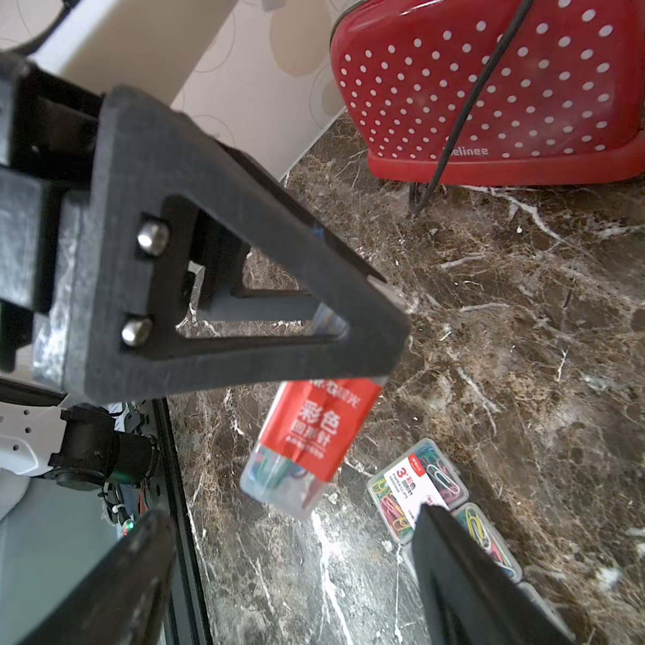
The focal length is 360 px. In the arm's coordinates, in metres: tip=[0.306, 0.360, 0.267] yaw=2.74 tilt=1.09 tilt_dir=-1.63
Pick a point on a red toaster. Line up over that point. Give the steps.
Red toaster: pixel (506, 84)
Spot straight below the gripper: (474, 540)
Gap right in the picture ≈ 0.109 m
Gap up in the picture ≈ 0.283 m
Picture right, in the arm's axes = (cos(yaw), sin(yaw)) = (cos(2.74), sin(2.74)) = (-0.920, 0.391)
Picture up, in the arm's axes = (-sin(yaw), cos(yaw)) = (-0.391, -0.920)
Move = gap right * picture right + gap up * picture up = 0.109 * (-0.920, 0.391) + 0.283 * (-0.391, -0.920) = (-0.211, -0.218) m
Target = tip + move = (0.306, 0.360) + (-0.211, -0.218) = (0.095, 0.142) m
Distance to move = sqrt((-0.211)^2 + (-0.218)^2) = 0.303 m
Lined up before moving (within 0.02 m)? 0.303 >= 0.02, so no
